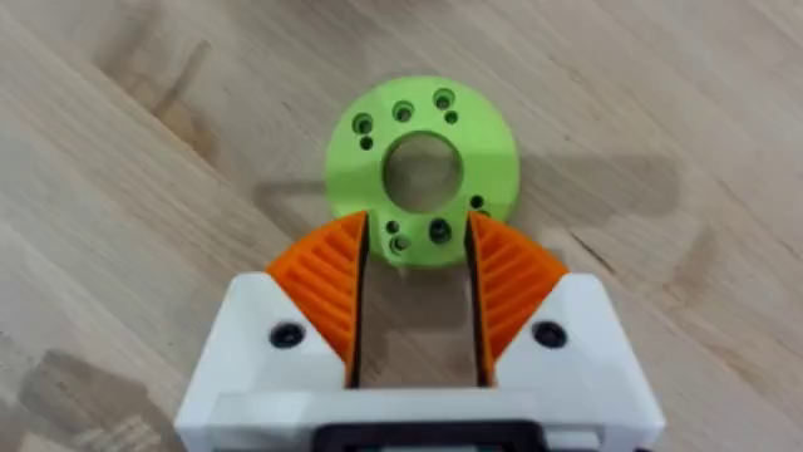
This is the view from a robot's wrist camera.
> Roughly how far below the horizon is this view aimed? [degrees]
around 87°
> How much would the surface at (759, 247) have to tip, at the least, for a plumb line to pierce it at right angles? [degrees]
around 0°
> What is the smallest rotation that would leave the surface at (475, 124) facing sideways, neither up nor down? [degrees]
around 87°
